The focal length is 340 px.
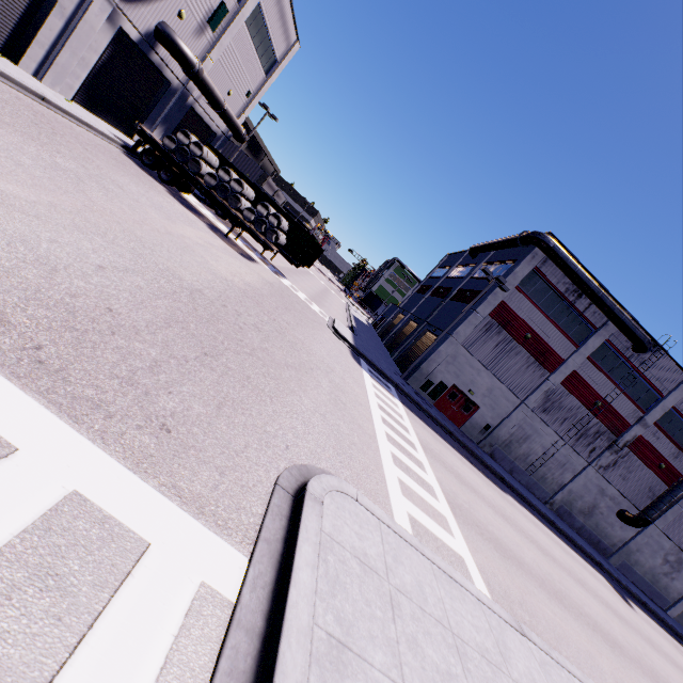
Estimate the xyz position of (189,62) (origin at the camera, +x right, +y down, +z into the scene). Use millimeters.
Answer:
(-8802, -16152, 19766)

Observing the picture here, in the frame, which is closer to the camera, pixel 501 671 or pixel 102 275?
pixel 501 671

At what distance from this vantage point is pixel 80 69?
16.7 meters

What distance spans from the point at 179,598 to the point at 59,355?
3.07 m

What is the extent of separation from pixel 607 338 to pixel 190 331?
30097 mm

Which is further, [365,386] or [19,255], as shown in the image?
[365,386]

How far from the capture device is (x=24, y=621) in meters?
2.17

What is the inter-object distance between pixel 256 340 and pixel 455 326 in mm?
20103

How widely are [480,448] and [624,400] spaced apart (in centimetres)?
1195

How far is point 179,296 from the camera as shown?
822cm

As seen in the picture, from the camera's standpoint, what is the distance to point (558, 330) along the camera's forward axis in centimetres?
2591

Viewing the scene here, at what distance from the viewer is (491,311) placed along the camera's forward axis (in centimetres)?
2547

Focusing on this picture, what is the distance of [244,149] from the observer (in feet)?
189

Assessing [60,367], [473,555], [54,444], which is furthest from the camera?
[473,555]

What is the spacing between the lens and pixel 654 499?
27219 mm

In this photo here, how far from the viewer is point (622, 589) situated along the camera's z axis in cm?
2375

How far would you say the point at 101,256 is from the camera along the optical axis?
6.93m

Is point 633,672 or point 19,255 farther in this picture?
point 633,672

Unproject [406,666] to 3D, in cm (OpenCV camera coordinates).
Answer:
(71, 360, 378)

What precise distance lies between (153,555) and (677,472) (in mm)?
39493

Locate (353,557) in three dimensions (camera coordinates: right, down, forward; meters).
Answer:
(0.17, 2.93, 4.63)

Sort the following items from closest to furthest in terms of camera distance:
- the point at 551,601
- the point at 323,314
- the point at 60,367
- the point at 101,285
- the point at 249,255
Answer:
1. the point at 60,367
2. the point at 101,285
3. the point at 551,601
4. the point at 249,255
5. the point at 323,314

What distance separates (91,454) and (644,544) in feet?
137
